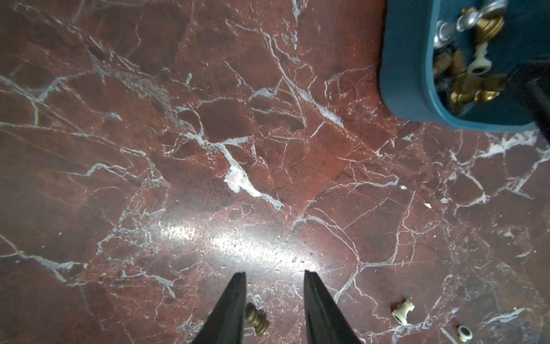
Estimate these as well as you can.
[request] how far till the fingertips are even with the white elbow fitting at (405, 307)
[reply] 0.093 m
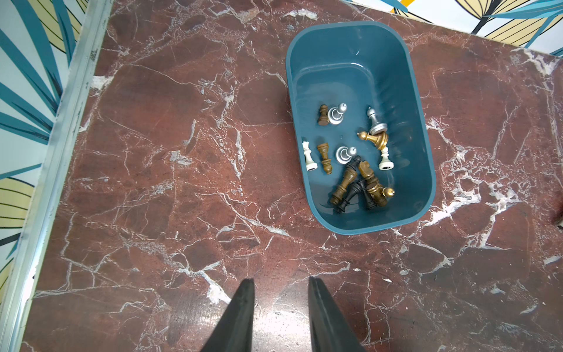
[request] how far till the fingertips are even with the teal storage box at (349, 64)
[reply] 0.289 m
